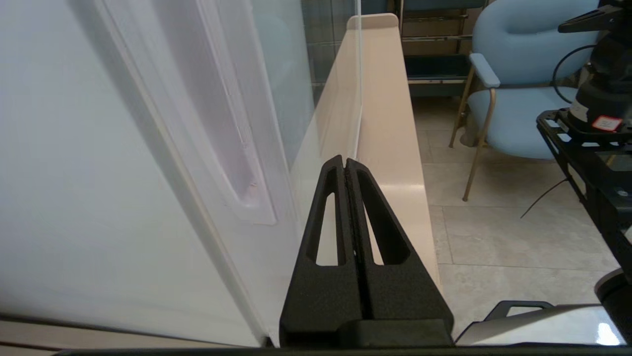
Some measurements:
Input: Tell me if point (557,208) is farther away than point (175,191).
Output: Yep.
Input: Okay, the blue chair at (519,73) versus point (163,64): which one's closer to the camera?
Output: point (163,64)
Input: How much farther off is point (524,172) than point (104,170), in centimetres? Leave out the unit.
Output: 157.0
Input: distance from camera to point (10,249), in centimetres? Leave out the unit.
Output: 19.1
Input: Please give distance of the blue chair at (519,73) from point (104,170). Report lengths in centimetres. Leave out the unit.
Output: 188.4
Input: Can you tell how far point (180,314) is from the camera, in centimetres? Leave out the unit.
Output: 21.9
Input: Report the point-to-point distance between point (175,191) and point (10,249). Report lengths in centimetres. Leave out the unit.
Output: 14.1
